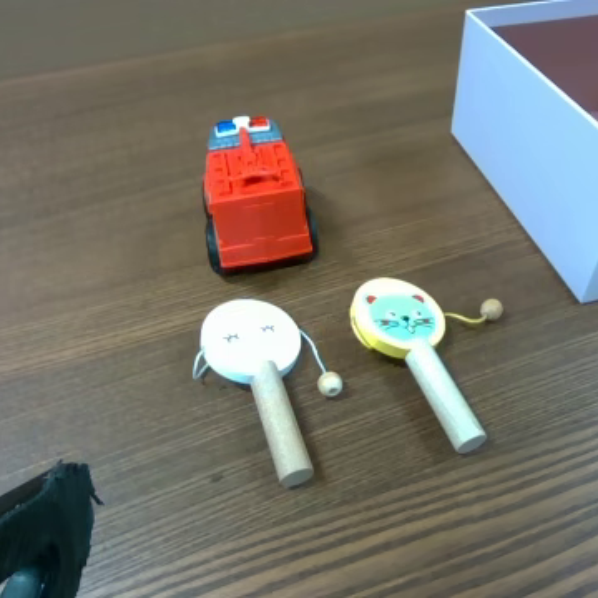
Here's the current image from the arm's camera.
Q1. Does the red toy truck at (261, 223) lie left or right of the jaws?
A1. left

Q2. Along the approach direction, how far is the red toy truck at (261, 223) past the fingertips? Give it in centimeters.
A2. 19.7

